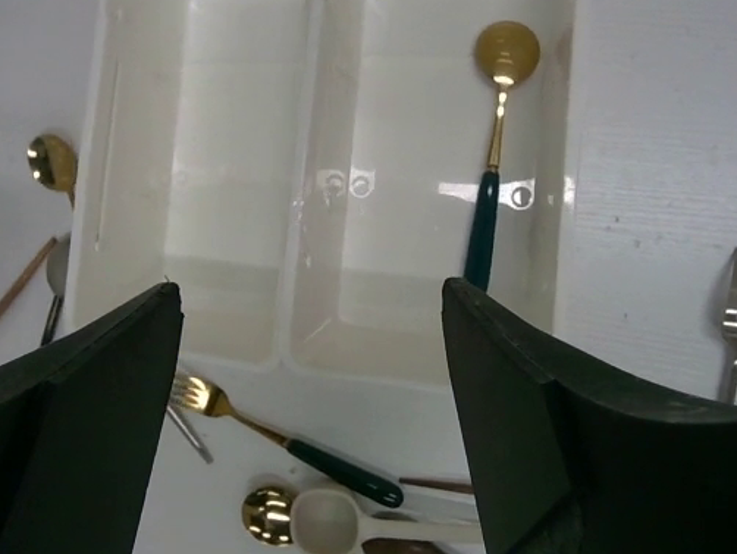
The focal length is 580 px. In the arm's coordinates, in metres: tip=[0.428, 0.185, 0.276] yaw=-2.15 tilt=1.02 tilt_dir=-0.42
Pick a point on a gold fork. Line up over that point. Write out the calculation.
Gold fork: at (200, 396)
Where the gripper would land: (419, 290)
Gap right in the image ≈ -0.160 m
Gap up in the image ≈ -0.075 m
Image right, in the arm's axes = (cos(yaw), sin(yaw)) = (cos(-2.15), sin(-2.15)) = (-0.547, -0.837)
Image up, in the arm's axes = (-sin(yaw), cos(yaw)) = (0.837, -0.547)
Move = gap right × image right + gap up × image up = -0.160 × (-0.547, -0.837) + (-0.075) × (0.837, -0.547) = (0.025, 0.175) m
Goal = tip + move = (0.428, 0.185) + (0.025, 0.175) = (0.453, 0.360) m
Length of the move = √(0.025² + 0.175²) = 0.177 m
Lined up to begin with (within 0.02 m)? 0.177 ≥ 0.02, so no
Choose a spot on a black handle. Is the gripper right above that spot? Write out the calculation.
Black handle: at (356, 478)
Where the gripper would land: (419, 290)
Gap right in the image ≈ -0.045 m
Gap up in the image ≈ -0.123 m
Image right, in the arm's axes = (cos(yaw), sin(yaw)) = (cos(-2.15), sin(-2.15)) = (-0.547, -0.837)
Image up, in the arm's axes = (-sin(yaw), cos(yaw)) = (0.837, -0.547)
Move = gap right × image right + gap up × image up = -0.045 × (-0.547, -0.837) + (-0.123) × (0.837, -0.547) = (-0.078, 0.105) m
Goal = tip + move = (0.428, 0.185) + (-0.078, 0.105) = (0.350, 0.290) m
Length of the move = √((-0.078)² + 0.105²) = 0.131 m
Lined up (within 0.02 m)? 0.131 ≥ 0.02, so no
